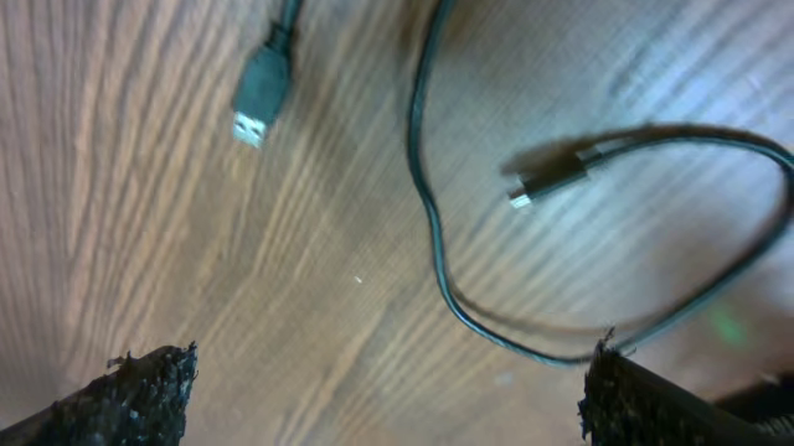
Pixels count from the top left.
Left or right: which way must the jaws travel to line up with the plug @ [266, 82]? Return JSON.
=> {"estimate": "left"}
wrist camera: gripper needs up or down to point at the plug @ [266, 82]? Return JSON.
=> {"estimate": "up"}
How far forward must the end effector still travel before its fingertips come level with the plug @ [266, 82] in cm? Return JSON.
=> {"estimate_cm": 7.9}
